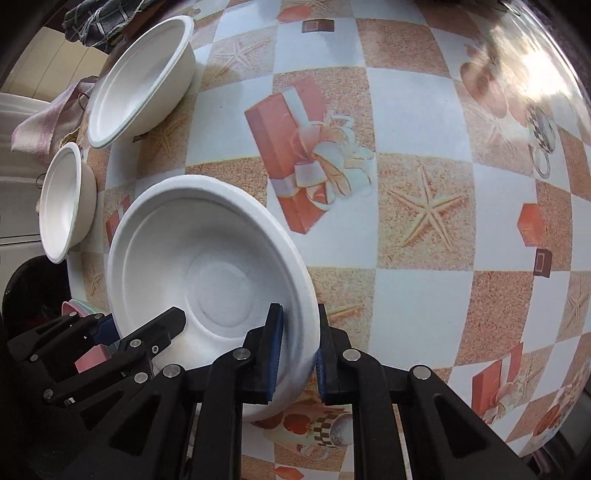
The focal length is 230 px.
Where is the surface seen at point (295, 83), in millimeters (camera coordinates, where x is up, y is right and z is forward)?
(98, -1, 106)

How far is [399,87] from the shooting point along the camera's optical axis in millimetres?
93

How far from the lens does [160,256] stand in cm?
12.0

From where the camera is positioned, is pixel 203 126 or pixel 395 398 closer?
pixel 395 398

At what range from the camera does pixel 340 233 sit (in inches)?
4.22

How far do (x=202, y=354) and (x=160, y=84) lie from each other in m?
0.175

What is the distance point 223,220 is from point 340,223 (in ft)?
0.192

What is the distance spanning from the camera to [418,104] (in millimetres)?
92

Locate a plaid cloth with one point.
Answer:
[96, 18]

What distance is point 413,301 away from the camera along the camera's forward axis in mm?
101

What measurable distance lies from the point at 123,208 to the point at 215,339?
12.9 cm

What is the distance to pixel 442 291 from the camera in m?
0.097

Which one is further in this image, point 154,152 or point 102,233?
point 102,233

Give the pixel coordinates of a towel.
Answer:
(40, 122)

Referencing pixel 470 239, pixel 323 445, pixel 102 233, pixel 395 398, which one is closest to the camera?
pixel 395 398

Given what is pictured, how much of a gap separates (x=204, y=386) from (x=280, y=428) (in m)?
0.101

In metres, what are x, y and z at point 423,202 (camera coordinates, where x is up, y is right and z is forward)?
(0.024, 0.061, 0.097)

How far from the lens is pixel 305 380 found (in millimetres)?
84

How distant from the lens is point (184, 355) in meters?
0.121
